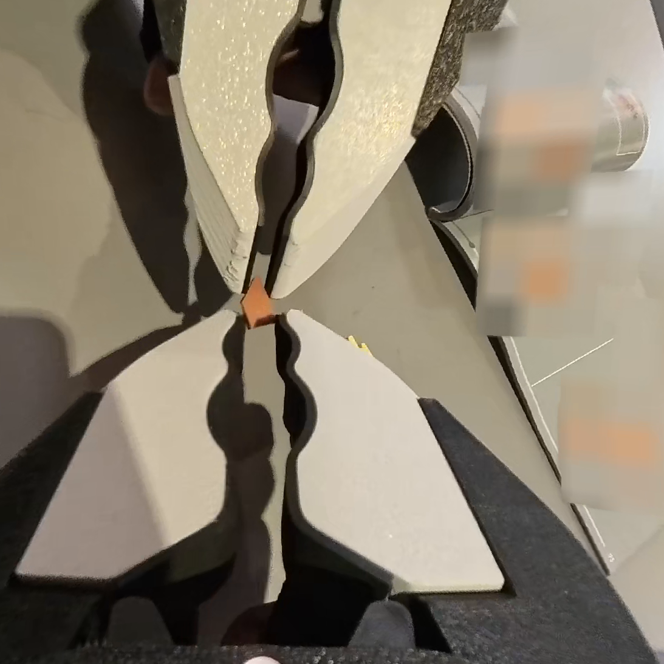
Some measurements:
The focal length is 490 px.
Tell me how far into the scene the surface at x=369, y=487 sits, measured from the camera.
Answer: about 7.8 cm
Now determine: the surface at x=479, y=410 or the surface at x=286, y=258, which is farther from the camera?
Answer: the surface at x=479, y=410
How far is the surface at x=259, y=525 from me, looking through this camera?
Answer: about 17.8 cm
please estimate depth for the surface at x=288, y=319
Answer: about 12.0 cm
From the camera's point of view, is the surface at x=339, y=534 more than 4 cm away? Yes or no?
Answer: yes
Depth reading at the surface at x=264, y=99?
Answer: about 12.0 cm
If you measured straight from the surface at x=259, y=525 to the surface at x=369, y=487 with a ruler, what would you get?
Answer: about 11.6 cm
